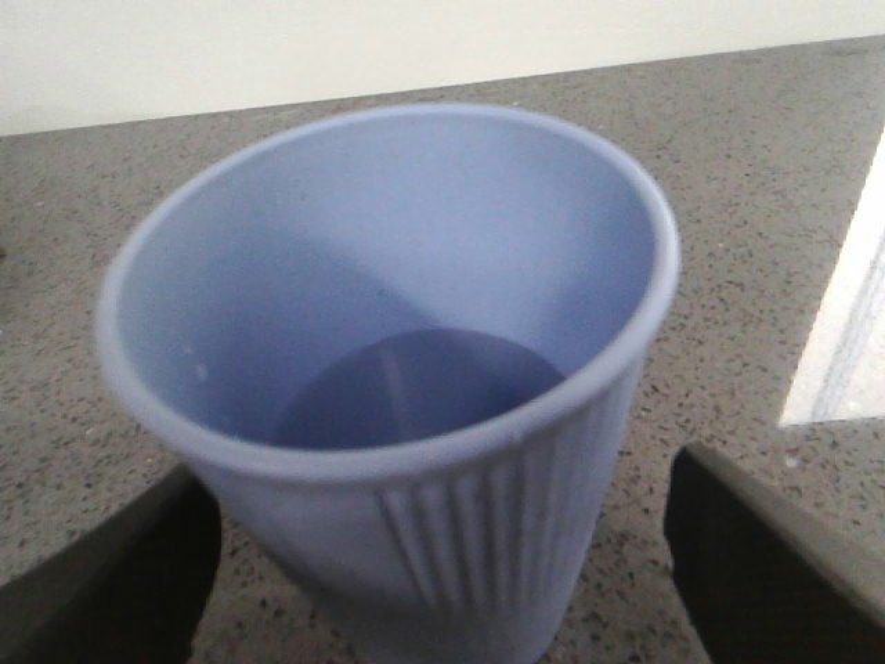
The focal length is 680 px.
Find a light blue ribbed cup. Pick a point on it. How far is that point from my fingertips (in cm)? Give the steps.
Where the fingertips would meet: pixel (451, 501), depth ≈ 11.7 cm
Light blue ribbed cup: pixel (357, 228), depth ≈ 13.7 cm
Forward = object depth - fingertip depth = 13.7 - 11.7 = 2.0 cm
Right of the fingertips ≈ -1.9 cm
Down from the fingertips ≈ -5.0 cm
Total distance = √(forward² + right² + down²) = √(2.0² + (-1.9)² + (-5.0)²) = 5.7 cm
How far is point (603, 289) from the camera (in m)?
0.112
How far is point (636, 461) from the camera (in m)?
0.189
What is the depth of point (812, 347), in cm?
21.3
